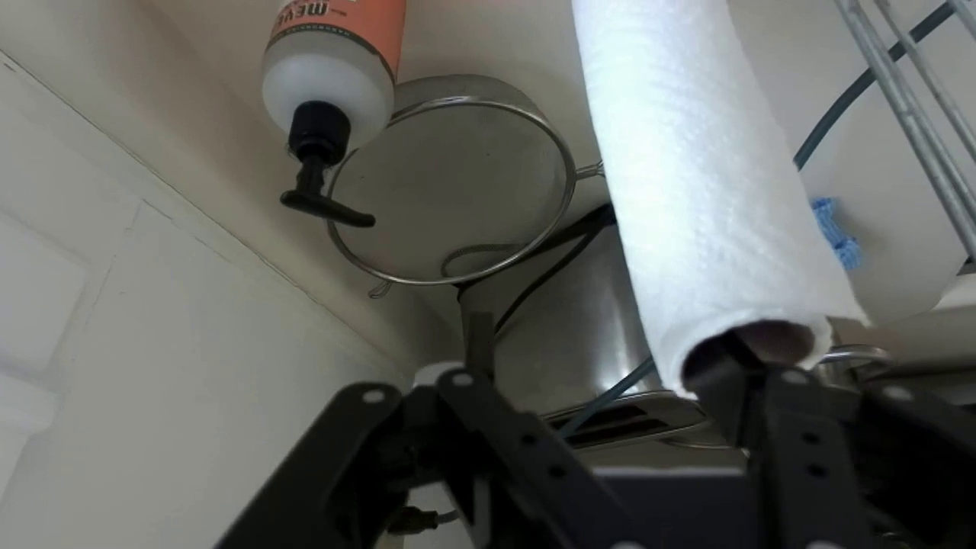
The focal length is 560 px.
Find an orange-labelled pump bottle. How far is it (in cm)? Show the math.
Pixel: (328, 84)
Edges: (263, 96), (391, 114)
Size in pixels = sqrt((391 - 263)^2 + (114 - 96)^2) = 129 px
True size: about 6.0 cm
Distance from the camera = focal length * true size / size in pixels = 560 * 6.0 / 129 = 26.0 cm
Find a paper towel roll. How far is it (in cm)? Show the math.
Pixel: (702, 184)
Edges: (613, 204), (791, 158)
Size in pixels = sqrt((791 - 613)^2 + (204 - 158)^2) = 184 px
True size: about 5.2 cm
Distance from the camera = focal length * true size / size in pixels = 560 * 5.2 / 184 = 15.8 cm
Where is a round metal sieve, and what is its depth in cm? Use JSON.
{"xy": [449, 190], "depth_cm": 47.6}
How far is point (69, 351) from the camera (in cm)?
29.0
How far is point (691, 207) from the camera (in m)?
0.15
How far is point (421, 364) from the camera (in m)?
0.63
